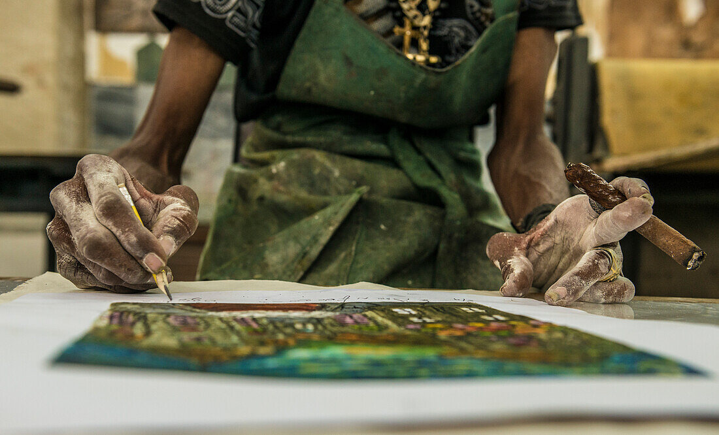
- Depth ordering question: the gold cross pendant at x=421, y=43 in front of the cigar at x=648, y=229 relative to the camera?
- no
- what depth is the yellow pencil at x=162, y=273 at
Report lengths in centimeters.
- ~56.8 centimeters
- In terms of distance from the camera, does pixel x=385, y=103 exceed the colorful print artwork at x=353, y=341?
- yes
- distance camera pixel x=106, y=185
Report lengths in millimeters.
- ~579 millimeters
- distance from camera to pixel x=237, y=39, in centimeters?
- ~80.9 centimeters
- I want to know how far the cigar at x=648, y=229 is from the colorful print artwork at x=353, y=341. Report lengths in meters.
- ~0.268 meters
